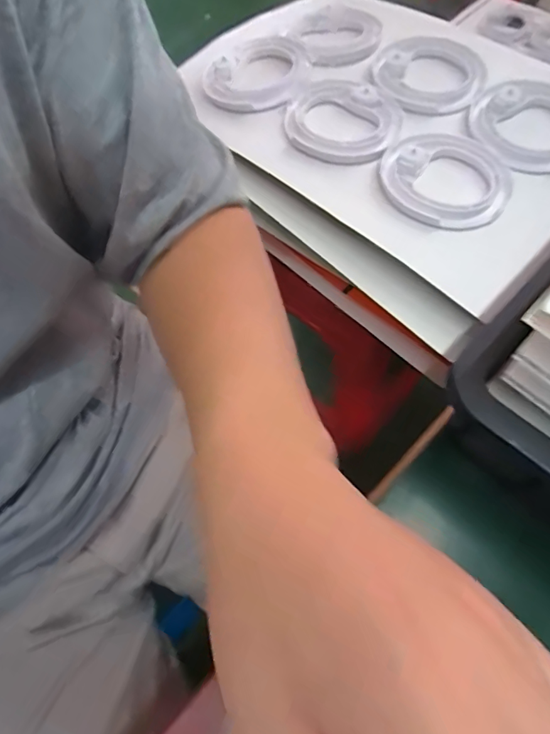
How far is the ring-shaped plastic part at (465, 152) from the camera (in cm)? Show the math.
Edge pixels: (379, 182), (512, 182)
Actual size ≈ 14.0 cm
Apparent size = 512 - 379 = 133 px
Focal length ≈ 460 px
Distance = focal length * actual size / apparent size = 460 * 14.0 / 133 = 48.4 cm
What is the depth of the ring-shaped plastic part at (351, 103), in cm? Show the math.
Edge pixels: (283, 122), (402, 122)
Actual size ≈ 13.6 cm
Apparent size = 402 - 283 = 119 px
Distance = focal length * actual size / apparent size = 460 * 13.6 / 119 = 52.6 cm
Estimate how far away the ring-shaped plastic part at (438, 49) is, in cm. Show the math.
Edge pixels: (370, 74), (486, 74)
Actual size ≈ 14.2 cm
Apparent size = 486 - 370 = 116 px
Distance = focal length * actual size / apparent size = 460 * 14.2 / 116 = 56.3 cm
